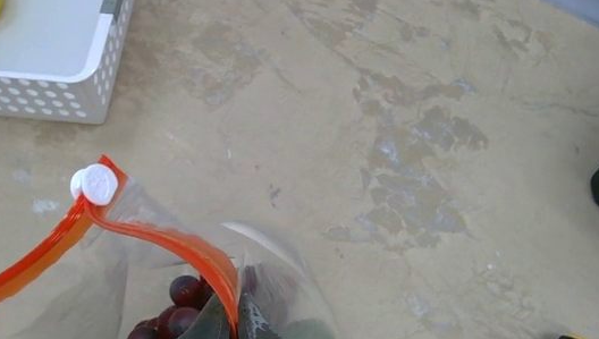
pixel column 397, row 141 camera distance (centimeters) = 44.8
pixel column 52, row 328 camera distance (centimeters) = 34.6
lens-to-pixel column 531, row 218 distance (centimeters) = 43.2
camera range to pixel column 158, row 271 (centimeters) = 37.0
